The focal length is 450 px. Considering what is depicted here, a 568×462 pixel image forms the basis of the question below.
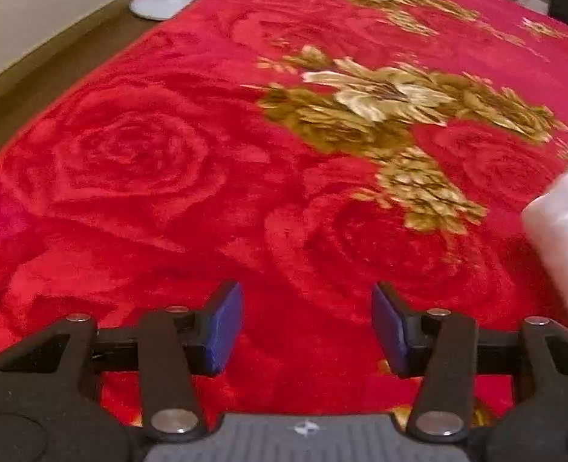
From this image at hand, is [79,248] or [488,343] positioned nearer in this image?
[488,343]

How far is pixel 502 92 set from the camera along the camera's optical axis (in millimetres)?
682

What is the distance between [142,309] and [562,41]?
1422mm

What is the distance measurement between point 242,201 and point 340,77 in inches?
12.10

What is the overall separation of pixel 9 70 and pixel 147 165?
4.086 feet

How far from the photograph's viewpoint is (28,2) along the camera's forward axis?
120.4 cm

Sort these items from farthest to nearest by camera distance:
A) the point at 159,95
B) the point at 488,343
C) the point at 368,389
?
1. the point at 159,95
2. the point at 368,389
3. the point at 488,343

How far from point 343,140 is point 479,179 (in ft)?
0.528

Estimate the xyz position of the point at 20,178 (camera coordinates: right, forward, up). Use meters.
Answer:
(-0.238, 0.356, 0.041)

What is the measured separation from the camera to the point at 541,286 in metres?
0.356

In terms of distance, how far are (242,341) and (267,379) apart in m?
0.031

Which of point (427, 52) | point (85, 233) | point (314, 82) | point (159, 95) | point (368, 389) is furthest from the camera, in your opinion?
point (427, 52)

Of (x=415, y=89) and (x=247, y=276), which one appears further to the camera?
(x=415, y=89)

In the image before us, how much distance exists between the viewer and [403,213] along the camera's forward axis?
405mm

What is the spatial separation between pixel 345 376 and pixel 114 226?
20.2 centimetres

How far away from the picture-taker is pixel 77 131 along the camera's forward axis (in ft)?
1.366

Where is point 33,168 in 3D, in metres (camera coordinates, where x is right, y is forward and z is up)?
(-0.233, 0.370, 0.052)

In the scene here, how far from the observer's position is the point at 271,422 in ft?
0.212

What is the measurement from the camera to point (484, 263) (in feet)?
1.228

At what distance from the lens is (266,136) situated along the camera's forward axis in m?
0.454

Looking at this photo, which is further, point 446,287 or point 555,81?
point 555,81

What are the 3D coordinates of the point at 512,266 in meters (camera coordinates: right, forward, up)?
(0.207, 0.374, -0.037)

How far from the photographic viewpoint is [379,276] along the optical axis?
1.131 ft
